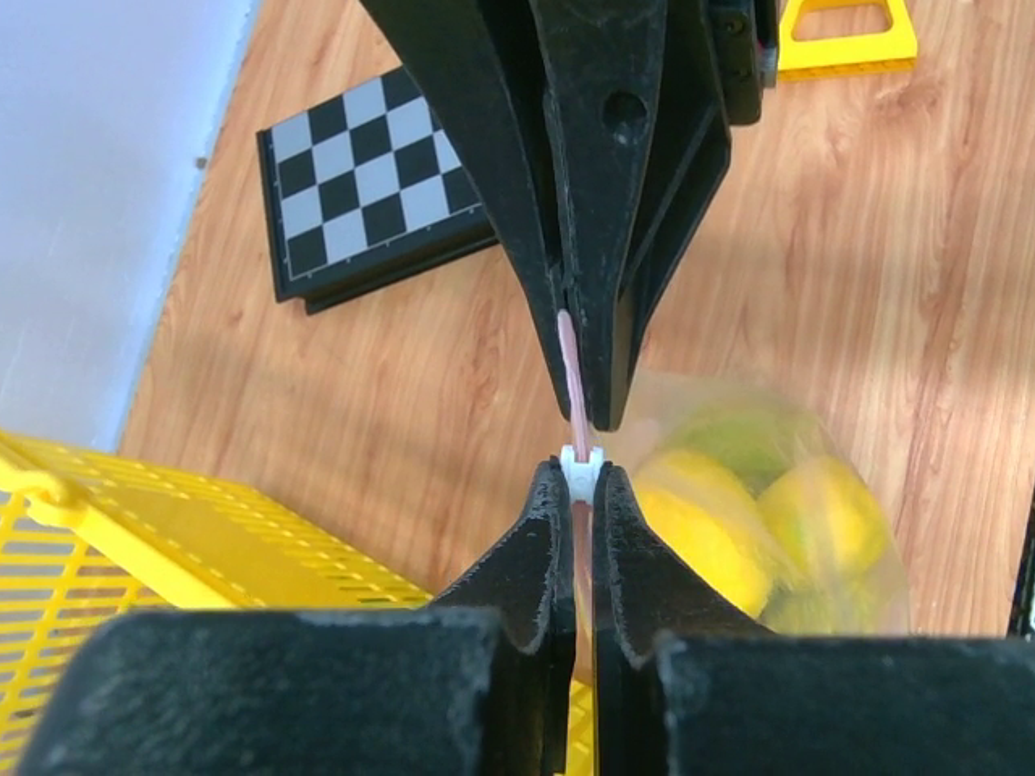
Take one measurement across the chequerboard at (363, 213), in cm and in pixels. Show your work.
Actual size ~ 16.1 cm
Endpoints: (321, 104), (391, 282)
Size in the image = sqrt((391 - 321)**2 + (282 - 104)**2) = 191 px
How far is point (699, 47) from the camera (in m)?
0.13
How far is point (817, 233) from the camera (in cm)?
46.6
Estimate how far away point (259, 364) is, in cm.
58.9
